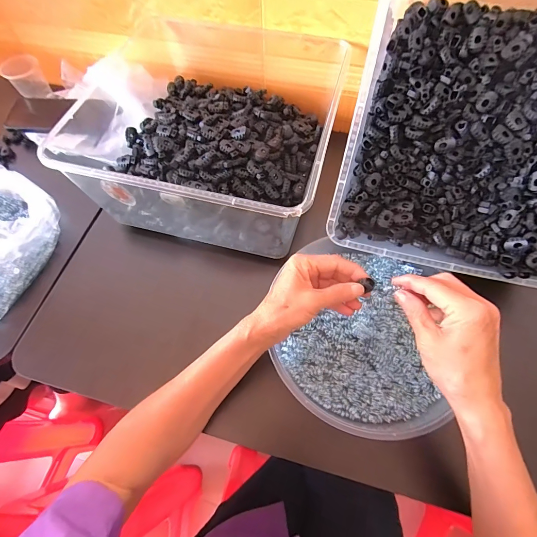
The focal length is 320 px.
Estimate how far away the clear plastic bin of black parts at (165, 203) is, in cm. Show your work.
Edges: (41, 143), (312, 205)
Physical size: about 38.4 cm
Size in the image = sqrt((312 - 41)^2 + (205 - 143)^2) = 278 px
Depth = focal length * physical size / size in the image = 320 * 38.4 / 278 = 44.2 cm
